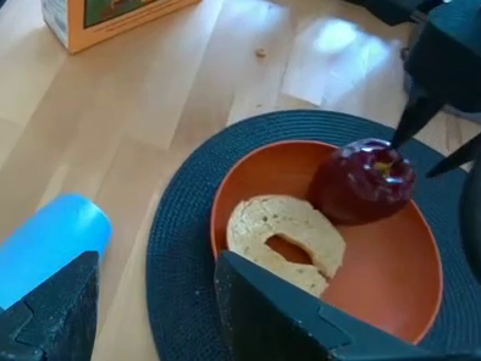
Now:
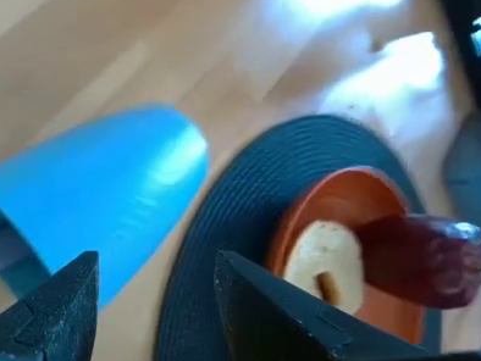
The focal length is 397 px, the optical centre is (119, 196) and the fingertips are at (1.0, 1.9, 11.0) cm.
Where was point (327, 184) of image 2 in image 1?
[236, 172]
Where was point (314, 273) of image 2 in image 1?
[262, 241]
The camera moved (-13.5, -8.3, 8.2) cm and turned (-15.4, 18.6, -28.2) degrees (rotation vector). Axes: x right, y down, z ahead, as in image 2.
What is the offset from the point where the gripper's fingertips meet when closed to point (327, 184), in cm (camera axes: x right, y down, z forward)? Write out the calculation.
Match in image 1: (236, 172)
Lens distortion: small
Without the rotation = (236, 172) rotated by (15.4, -18.6, 28.2) degrees = (134, 96)
Disparity in x = 134 - 327 = -193 px
Pixels from centre = 134 - 119 = 15 px
Depth = (focal length * move right - pixels from centre * move ahead) / disparity = (397 * (-13.5) - 15 * 8.2) / (-193) = (-5359.5 - 123) / (-193) = -5482.5 / (-193) = 28.4 cm
Right of the camera = (x - centre x) * depth / focal length = (327 - 119) * 28.4 / 397 = 14.9 cm
Down from the camera = (y - centre y) * depth / focal length = (184 - 196) * 28.4 / 397 = -0.9 cm
Offset = (right, down, depth) - fingertips = (14.9, -0.9, 28.4) - (1.0, 1.9, 11.0) = (13.9, -2.8, 17.4) cm
Between the fingers? no
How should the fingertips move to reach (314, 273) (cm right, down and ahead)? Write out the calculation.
Match in image 1: (262, 241)
Lens distortion: small
Without the rotation = (262, 241) rotated by (15.4, -18.6, 28.2) degrees = (121, 166)
Disparity in x = 121 - 314 = -193 px
Pixels from centre = 121 - 119 = 2 px
Depth = (focal length * move right - pixels from centre * move ahead) / disparity = (397 * (-13.5) - 2 * 8.2) / (-193) = (-5359.5 - 16.4) / (-193) = -5375.9 / (-193) = 27.9 cm
Right of the camera = (x - centre x) * depth / focal length = (314 - 119) * 27.9 / 397 = 13.7 cm
Down from the camera = (y - centre y) * depth / focal length = (273 - 196) * 27.9 / 397 = 5.4 cm
Offset = (right, down, depth) - fingertips = (13.7, 5.4, 27.9) - (1.0, 1.9, 11.0) = (12.7, 3.5, 16.9) cm
Between the fingers? no
